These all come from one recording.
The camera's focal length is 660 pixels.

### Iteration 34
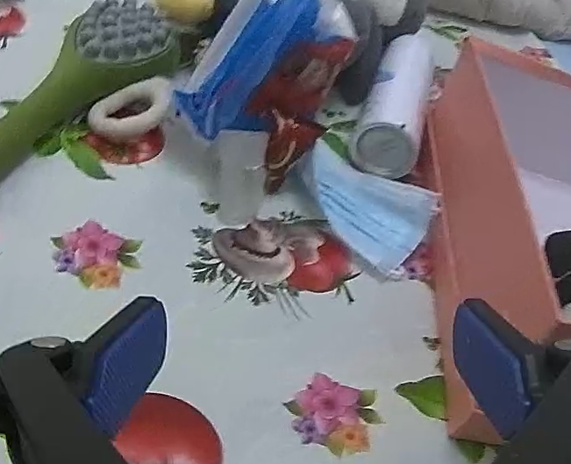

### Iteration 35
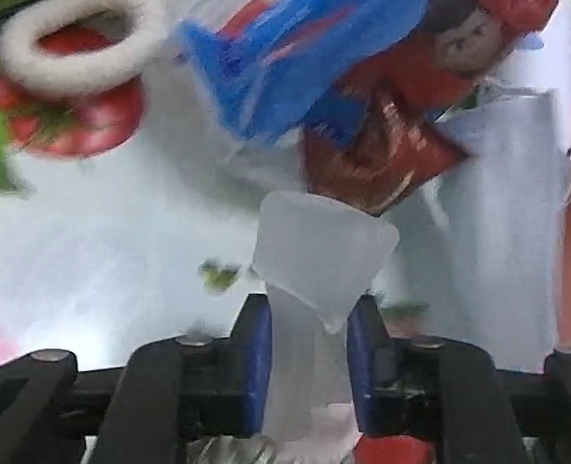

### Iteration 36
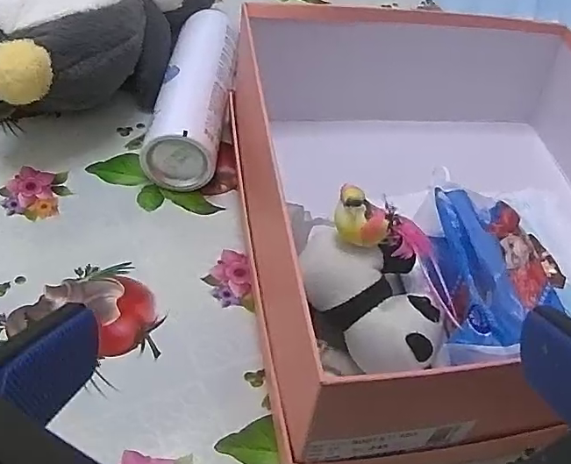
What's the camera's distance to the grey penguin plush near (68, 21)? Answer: 47 centimeters
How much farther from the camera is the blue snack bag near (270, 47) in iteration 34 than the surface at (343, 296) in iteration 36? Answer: 6 centimeters
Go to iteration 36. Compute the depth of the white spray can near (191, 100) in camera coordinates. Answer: 51 centimeters
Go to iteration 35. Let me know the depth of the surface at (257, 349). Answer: 11 centimeters
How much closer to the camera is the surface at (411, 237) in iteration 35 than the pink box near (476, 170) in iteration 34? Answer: 18 centimeters
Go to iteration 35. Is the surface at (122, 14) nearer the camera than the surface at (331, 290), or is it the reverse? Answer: the surface at (331, 290)
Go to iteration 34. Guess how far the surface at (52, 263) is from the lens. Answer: 39 centimeters
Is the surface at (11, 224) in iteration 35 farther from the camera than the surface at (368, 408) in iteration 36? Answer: nope
